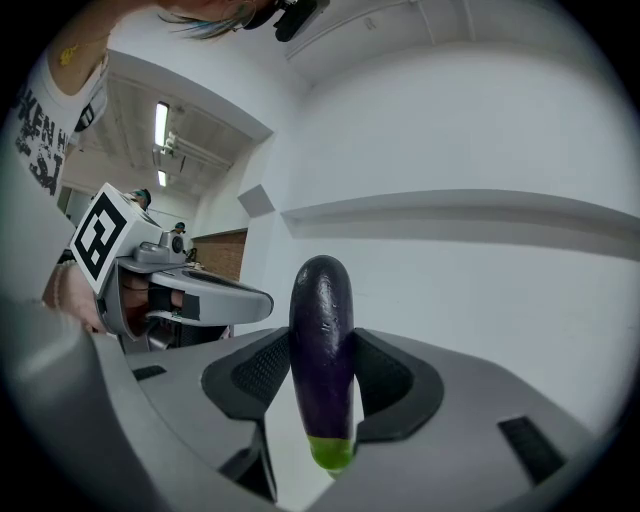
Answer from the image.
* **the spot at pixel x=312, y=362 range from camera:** 87 mm
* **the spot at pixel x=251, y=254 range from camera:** 1199 mm
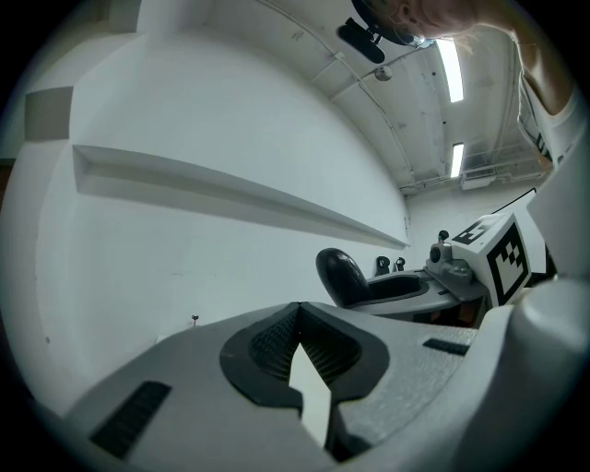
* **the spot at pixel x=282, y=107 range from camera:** 861 mm
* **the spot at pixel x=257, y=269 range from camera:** 773 mm
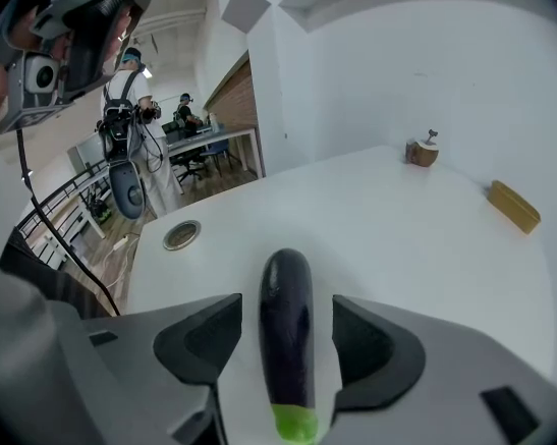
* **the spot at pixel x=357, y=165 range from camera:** 372 mm
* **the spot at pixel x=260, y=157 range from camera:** 2032 mm
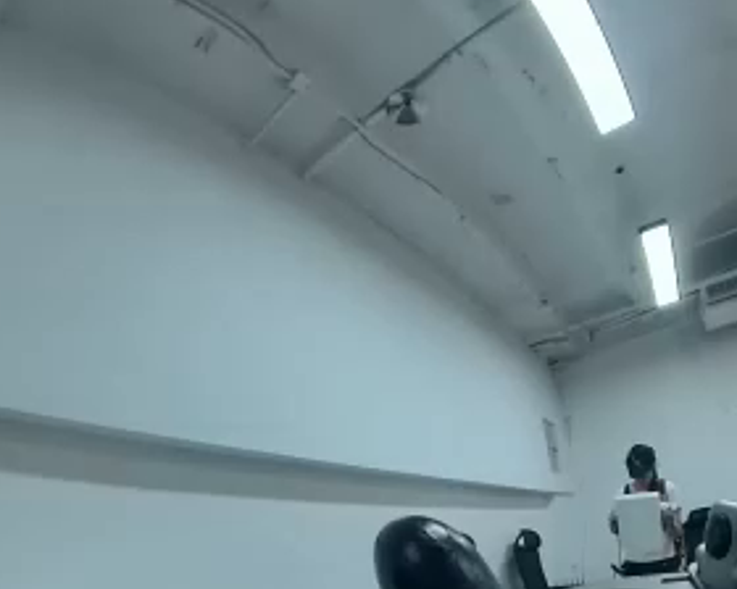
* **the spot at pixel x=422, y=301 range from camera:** 2974 mm
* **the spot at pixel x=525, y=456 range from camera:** 3350 mm
